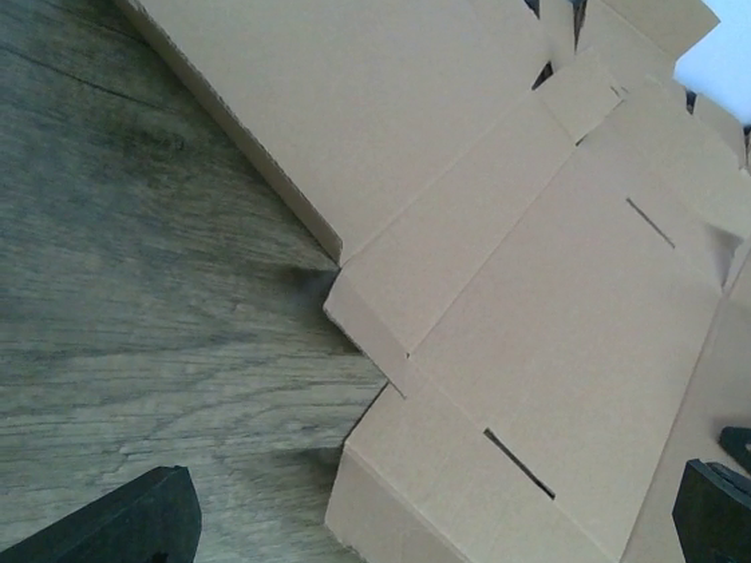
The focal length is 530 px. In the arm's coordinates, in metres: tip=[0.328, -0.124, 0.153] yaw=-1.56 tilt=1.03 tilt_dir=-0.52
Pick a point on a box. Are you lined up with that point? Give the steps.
Box: at (569, 300)
Where the gripper would land if lowered vertically: (193, 512)
Gap right in the picture ≈ 0.218 m
Gap up in the picture ≈ 0.138 m
Picture right, in the arm's axes = (cos(yaw), sin(yaw)) = (cos(-1.56), sin(-1.56)) = (0.011, -1.000)
Picture up, in the arm's axes = (-sin(yaw), cos(yaw)) = (1.000, 0.011)
Move = gap right · picture right + gap up · picture up = 0.218 · (0.011, -1.000) + 0.138 · (1.000, 0.011) = (0.140, -0.216) m
New position = tip + move = (0.328, -0.124) + (0.140, -0.216) = (0.468, -0.340) m
Length of the move = √(0.140² + (-0.216)²) = 0.257 m
Lined up (within 0.02 m)? 0.257 ≥ 0.02, so no
